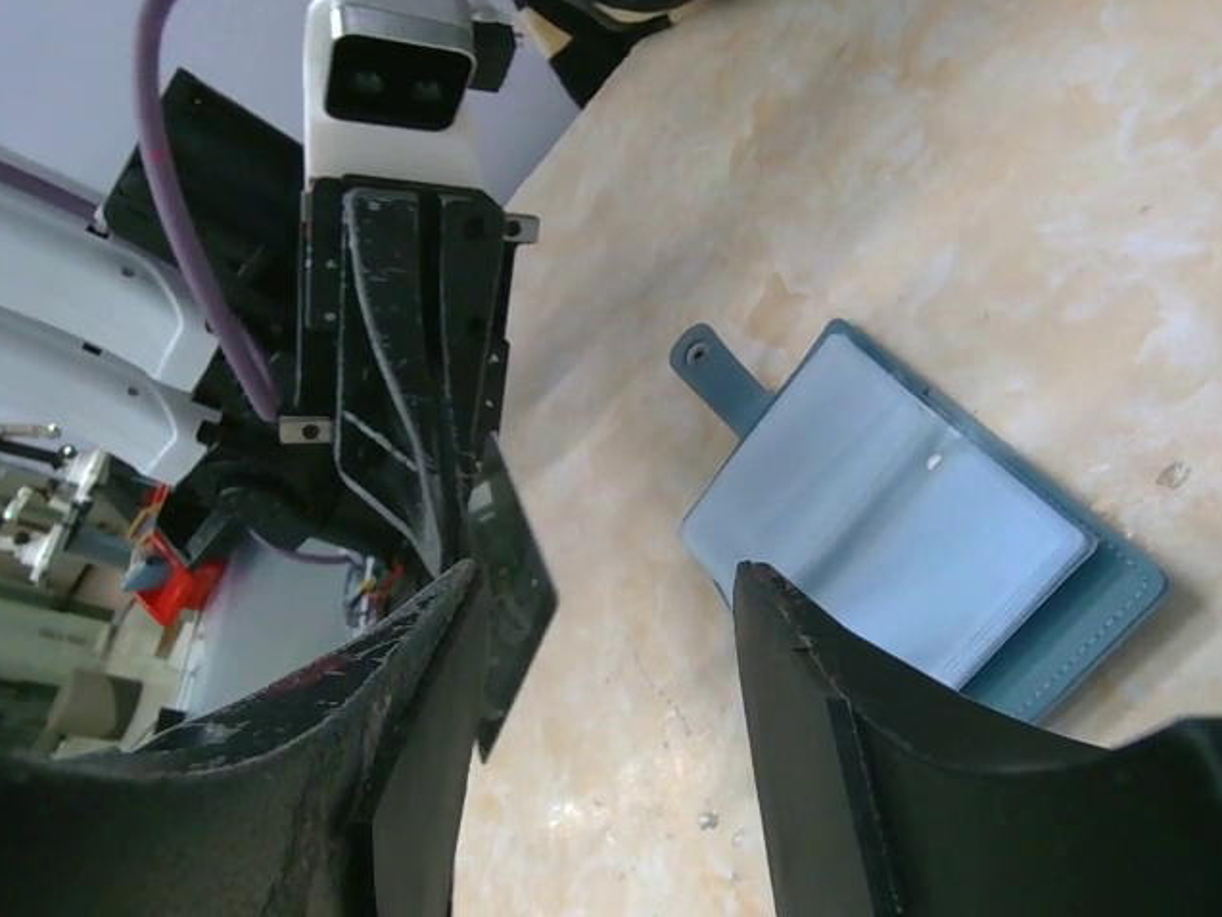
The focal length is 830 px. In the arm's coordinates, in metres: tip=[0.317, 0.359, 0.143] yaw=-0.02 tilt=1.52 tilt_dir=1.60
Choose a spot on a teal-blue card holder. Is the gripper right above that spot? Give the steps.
Teal-blue card holder: pixel (917, 524)
Where the gripper would land: (973, 730)
Offset right in the image ≈ 0.006 m, ignoring height (the point only appears left of the landing spot because of the viewpoint)
Offset up in the image ≈ 0.055 m
Image right, in the arm's axes = (cos(yaw), sin(yaw)) = (cos(-0.02), sin(-0.02)) = (1.000, -0.020)
Image up, in the arm's axes = (-sin(yaw), cos(yaw)) = (0.020, 1.000)
Move = offset right × image right + offset up × image up = 0.006 × (1.000, -0.020) + 0.055 × (0.020, 1.000) = (0.007, 0.055) m
New position = tip + move = (0.317, 0.359) + (0.007, 0.055) = (0.324, 0.414) m
Length of the move = √(0.007² + 0.055²) = 0.055 m
Lined up (within 0.02 m)? 0.055 ≥ 0.02, so no
